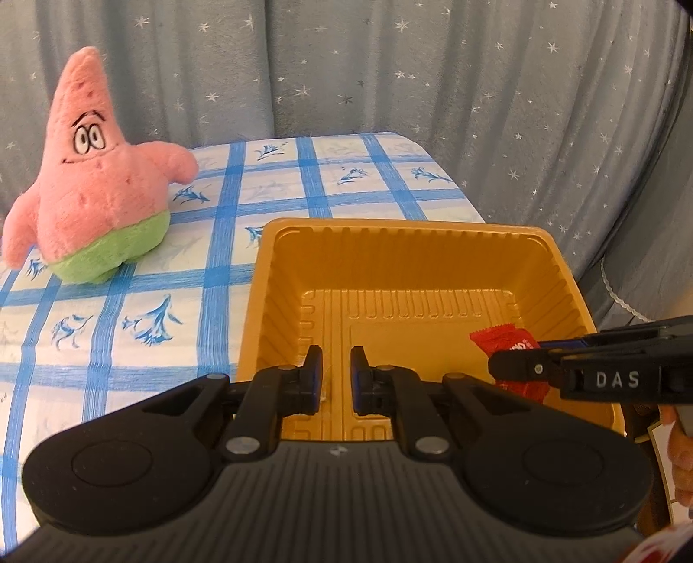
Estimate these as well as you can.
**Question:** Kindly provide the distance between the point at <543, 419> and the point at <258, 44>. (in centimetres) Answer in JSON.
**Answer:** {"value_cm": 56.4}

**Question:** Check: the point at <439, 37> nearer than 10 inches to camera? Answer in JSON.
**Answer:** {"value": false}

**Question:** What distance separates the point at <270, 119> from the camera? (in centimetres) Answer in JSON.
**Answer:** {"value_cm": 52.9}

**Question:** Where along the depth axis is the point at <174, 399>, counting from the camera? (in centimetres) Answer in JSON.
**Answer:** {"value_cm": 7.6}

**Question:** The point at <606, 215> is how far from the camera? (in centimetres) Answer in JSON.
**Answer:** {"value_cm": 84.3}

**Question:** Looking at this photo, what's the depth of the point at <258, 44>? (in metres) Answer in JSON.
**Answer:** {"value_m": 0.413}

